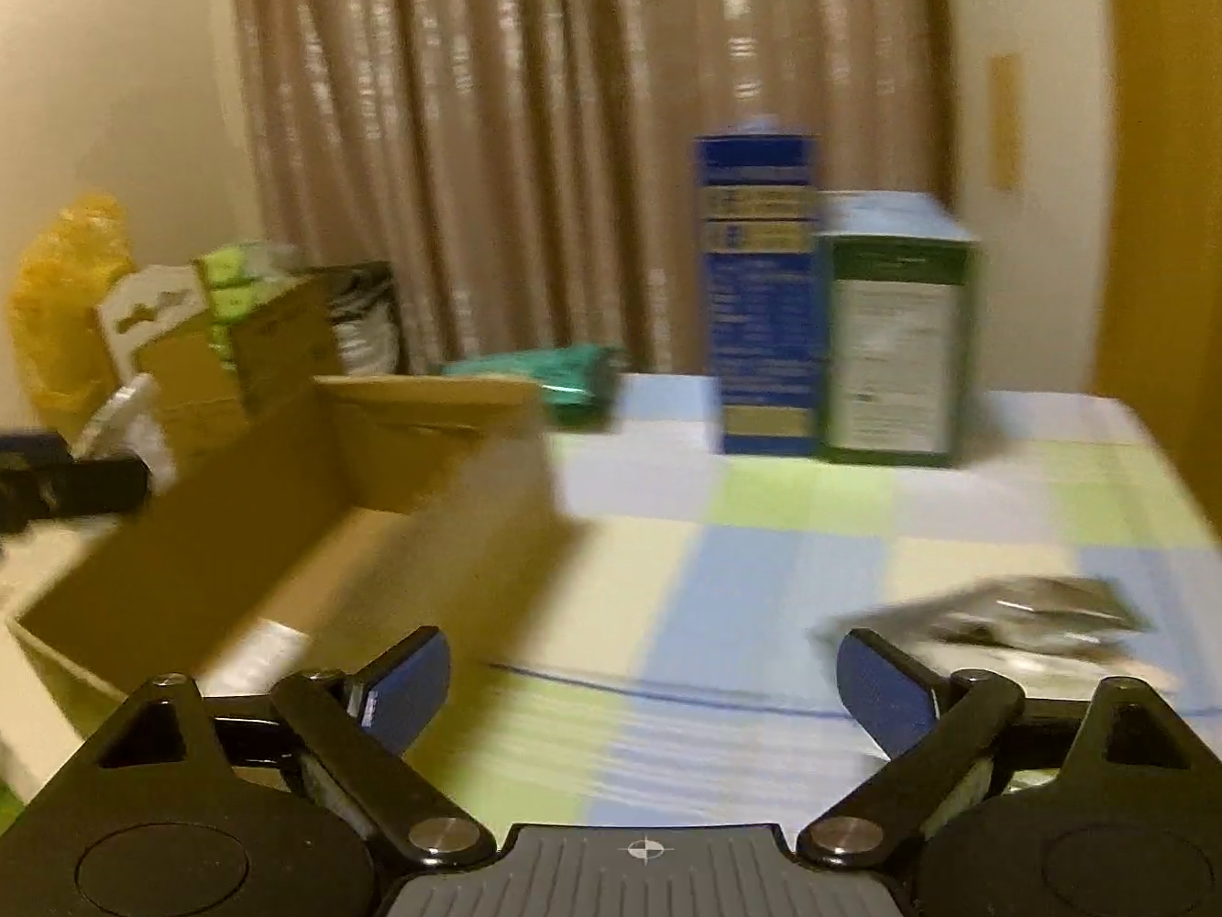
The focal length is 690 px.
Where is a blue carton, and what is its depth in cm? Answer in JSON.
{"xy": [755, 180], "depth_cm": 48.1}
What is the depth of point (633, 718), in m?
0.368
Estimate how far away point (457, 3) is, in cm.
127.9
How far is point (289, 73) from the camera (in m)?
1.467
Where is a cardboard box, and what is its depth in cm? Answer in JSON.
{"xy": [898, 259], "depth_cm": 47.8}
